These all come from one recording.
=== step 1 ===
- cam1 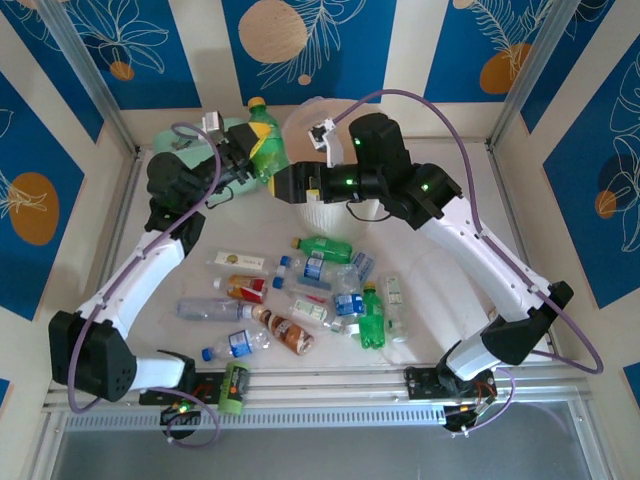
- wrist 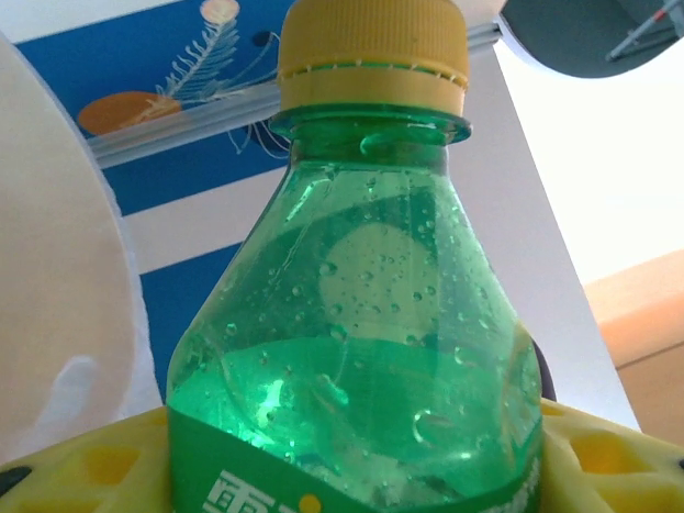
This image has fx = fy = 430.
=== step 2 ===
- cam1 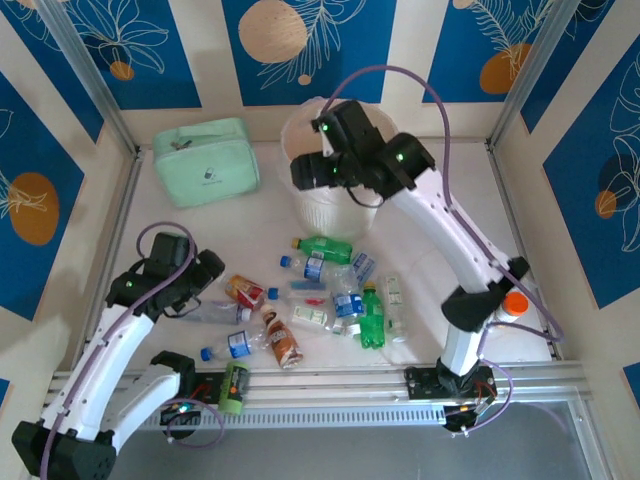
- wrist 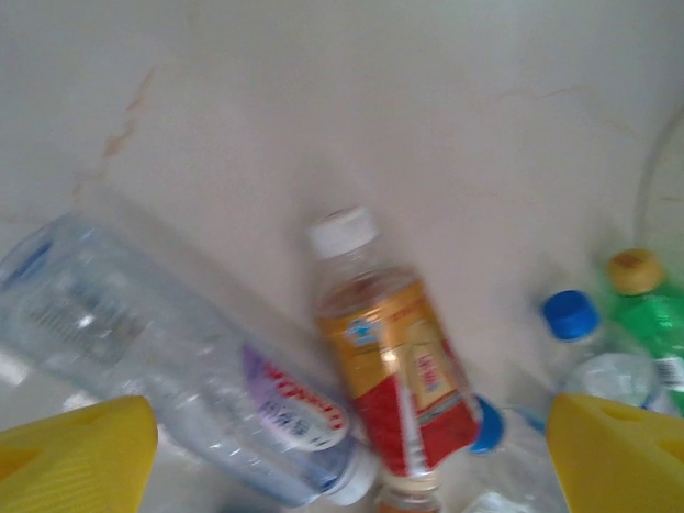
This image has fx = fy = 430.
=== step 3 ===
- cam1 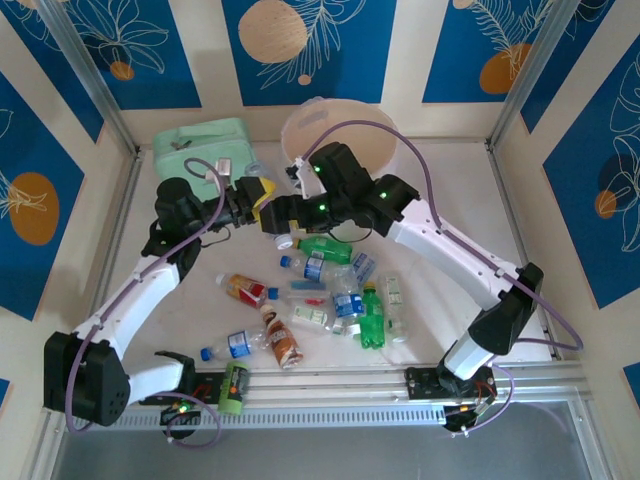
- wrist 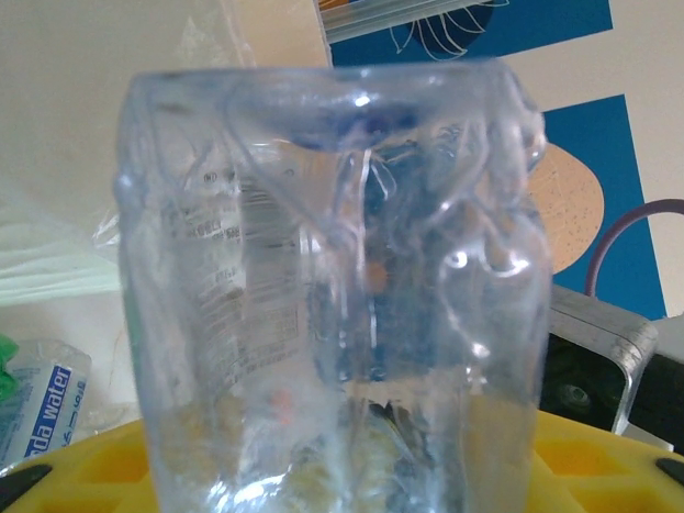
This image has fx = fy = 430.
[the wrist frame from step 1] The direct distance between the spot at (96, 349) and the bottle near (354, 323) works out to 30.4 cm.
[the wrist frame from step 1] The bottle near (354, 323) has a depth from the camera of 6.4 cm.
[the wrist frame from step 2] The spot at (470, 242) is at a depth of 27.2 cm.
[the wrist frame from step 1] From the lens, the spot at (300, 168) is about 7.7 cm away.
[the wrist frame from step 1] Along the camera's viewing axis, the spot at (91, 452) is 7.1 cm out.
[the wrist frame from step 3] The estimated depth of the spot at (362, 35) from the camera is 77.7 cm.
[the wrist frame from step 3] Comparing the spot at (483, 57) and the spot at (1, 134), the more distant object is the spot at (483, 57).
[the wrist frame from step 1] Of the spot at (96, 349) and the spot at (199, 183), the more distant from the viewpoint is the spot at (199, 183).
